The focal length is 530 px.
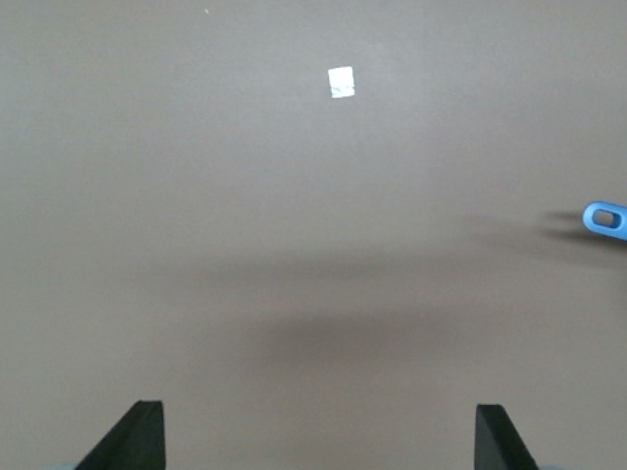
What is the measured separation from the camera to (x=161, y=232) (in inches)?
23.67

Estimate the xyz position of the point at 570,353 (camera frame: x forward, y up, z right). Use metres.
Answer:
(0.586, -0.137, 0.295)

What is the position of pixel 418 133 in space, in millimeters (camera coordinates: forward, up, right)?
(563, 110, 114)

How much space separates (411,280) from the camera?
0.588 meters

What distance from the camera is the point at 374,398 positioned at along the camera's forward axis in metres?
0.612

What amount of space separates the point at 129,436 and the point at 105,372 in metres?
0.545

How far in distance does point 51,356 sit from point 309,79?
17.04 inches

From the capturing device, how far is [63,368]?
0.635 m

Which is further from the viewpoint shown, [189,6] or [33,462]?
[33,462]

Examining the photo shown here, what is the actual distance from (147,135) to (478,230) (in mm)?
378

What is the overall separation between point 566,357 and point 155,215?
0.492m

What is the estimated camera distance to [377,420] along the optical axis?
2.022 ft

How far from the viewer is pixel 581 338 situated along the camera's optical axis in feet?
1.912

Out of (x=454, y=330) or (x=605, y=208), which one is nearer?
(x=605, y=208)

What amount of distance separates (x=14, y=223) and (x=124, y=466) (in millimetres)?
566

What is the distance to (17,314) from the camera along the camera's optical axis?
0.629m

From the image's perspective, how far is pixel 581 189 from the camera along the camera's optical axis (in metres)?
0.558

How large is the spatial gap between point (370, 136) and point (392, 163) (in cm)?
3.8

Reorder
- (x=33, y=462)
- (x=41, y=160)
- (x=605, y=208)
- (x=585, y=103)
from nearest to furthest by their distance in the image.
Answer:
(x=605, y=208) → (x=585, y=103) → (x=41, y=160) → (x=33, y=462)

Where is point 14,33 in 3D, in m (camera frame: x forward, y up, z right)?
(0.579, 0.217, -0.319)

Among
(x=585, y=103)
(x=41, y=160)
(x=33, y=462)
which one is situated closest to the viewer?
(x=585, y=103)

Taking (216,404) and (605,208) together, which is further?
(216,404)

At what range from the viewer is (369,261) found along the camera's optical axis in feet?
1.930
